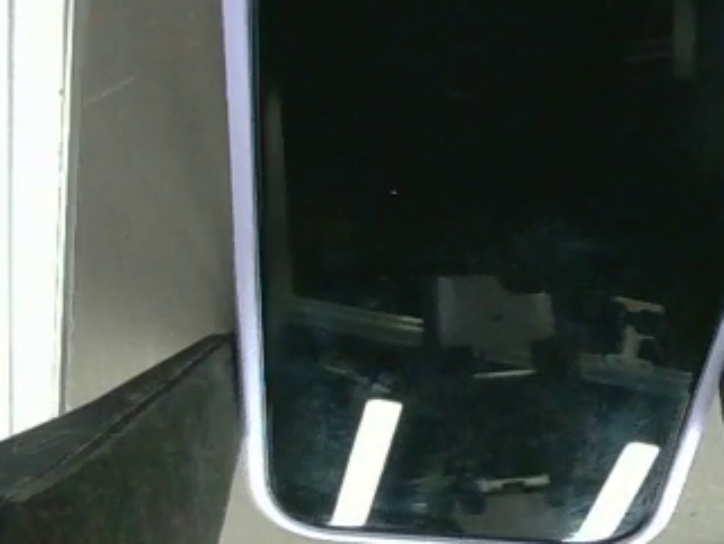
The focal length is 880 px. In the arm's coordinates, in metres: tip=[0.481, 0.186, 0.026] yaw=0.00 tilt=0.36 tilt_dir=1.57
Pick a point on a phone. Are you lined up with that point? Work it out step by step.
Phone: pixel (486, 107)
Spot straight below the gripper: (479, 356)
Gap right in the picture ≈ 0.002 m
Gap up in the picture ≈ 0.049 m
Picture right, in the arm's axes = (cos(yaw), sin(yaw)) = (cos(0.00), sin(0.00)) = (1.000, 0.000)
Picture up, in the arm's axes = (-sin(yaw), cos(yaw)) = (0.000, 1.000)
Move = gap right × picture right + gap up × picture up = 0.002 × (1.000, 0.000) + 0.049 × (0.000, 1.000) = (0.002, 0.049) m
Target = tip + move = (0.481, 0.186) + (0.002, 0.049) = (0.483, 0.235) m
Distance to move = √(0.002² + 0.049²) = 0.049 m
Lined up (within 0.02 m)? 0.049 ≥ 0.02, so no
